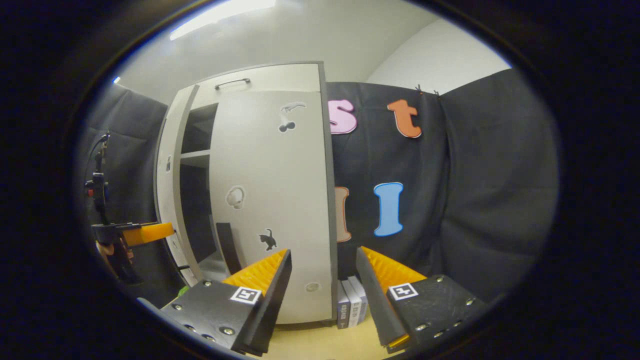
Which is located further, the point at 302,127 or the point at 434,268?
the point at 434,268

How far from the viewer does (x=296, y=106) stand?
34.7 cm

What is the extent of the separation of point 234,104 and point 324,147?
0.279 metres

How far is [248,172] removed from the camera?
0.331 metres

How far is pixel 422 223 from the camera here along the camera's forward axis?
70.2 cm

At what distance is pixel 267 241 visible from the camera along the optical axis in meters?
0.332

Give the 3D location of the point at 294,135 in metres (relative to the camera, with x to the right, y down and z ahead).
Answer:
(-0.062, -0.126, 0.345)

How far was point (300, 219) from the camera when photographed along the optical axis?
34.3 cm

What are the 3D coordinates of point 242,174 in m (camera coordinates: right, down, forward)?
(-0.179, -0.025, 0.329)

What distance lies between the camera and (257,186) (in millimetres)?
333

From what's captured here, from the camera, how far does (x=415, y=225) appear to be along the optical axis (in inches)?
27.88

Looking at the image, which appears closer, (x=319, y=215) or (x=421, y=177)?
(x=319, y=215)

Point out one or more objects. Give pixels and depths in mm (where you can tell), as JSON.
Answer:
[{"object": "bright strip light", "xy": [220, 15]}, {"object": "white cabinet", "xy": [269, 199], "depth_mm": 336}]

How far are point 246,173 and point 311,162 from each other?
0.151 m

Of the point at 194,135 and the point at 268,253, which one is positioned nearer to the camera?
the point at 268,253

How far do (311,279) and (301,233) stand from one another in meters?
0.154

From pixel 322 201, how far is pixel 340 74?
2092mm

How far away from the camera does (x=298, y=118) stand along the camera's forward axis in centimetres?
34.7
